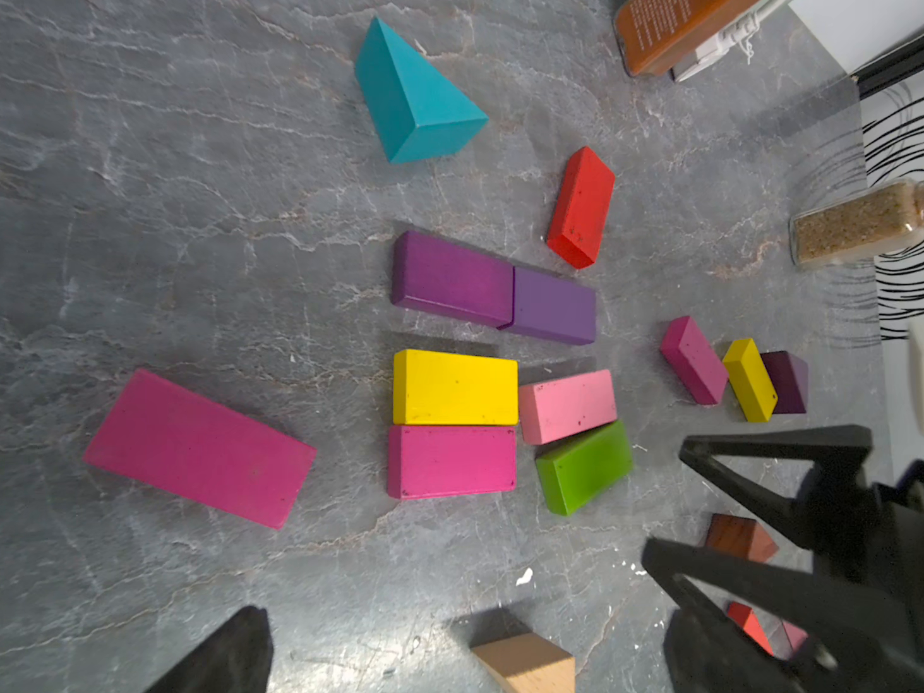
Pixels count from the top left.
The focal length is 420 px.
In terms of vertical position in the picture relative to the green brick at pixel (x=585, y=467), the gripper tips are further down.
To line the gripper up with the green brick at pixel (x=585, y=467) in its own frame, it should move 7 cm to the right and 5 cm down.
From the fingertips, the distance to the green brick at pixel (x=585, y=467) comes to 15 cm.
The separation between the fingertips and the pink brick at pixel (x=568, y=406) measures 15 cm.
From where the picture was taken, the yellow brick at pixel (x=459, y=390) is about 19 cm away.
